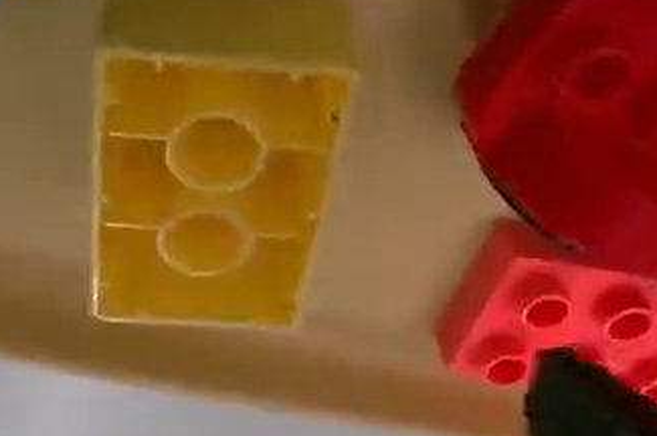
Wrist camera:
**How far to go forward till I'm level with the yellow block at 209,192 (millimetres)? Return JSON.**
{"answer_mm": 22}

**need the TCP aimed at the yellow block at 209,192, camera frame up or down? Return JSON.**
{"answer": "up"}

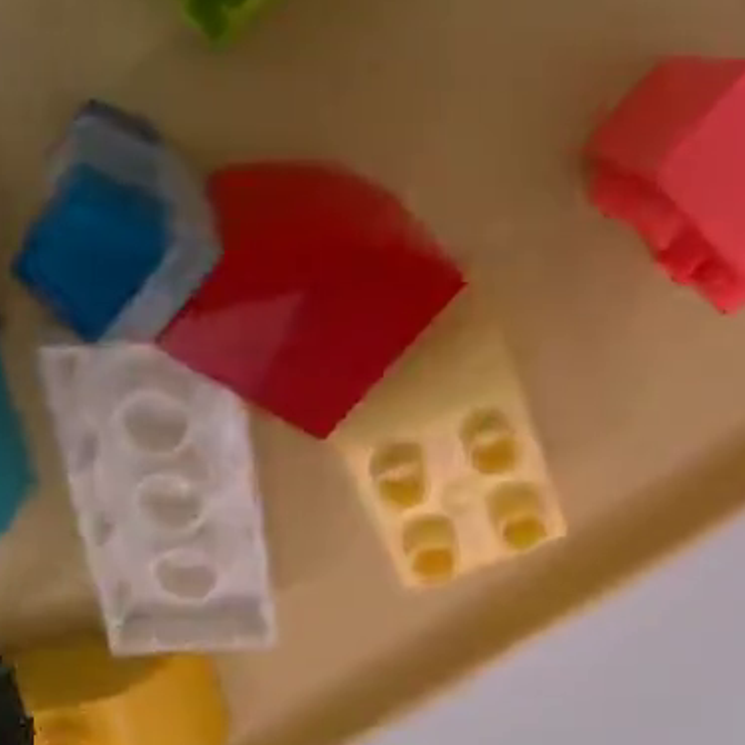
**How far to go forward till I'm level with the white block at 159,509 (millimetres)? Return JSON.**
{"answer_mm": 52}

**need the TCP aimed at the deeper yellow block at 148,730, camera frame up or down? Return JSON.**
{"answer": "down"}

